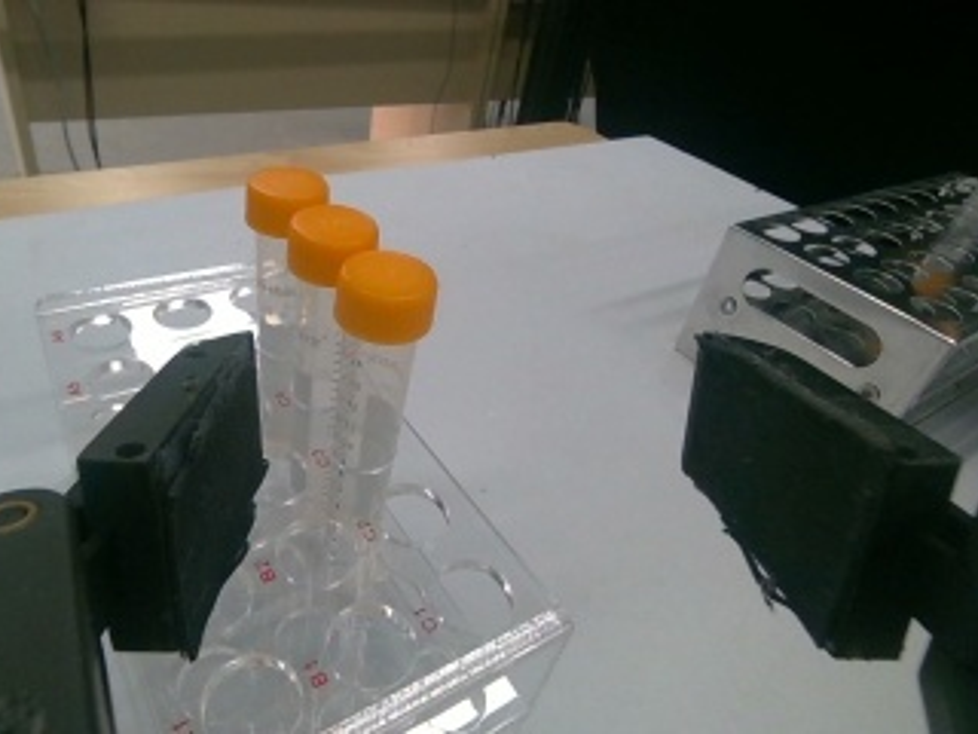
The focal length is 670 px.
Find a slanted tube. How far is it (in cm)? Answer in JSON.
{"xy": [386, 292], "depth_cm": 13.3}
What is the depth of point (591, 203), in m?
0.495
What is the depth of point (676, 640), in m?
0.217
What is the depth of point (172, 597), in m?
0.070
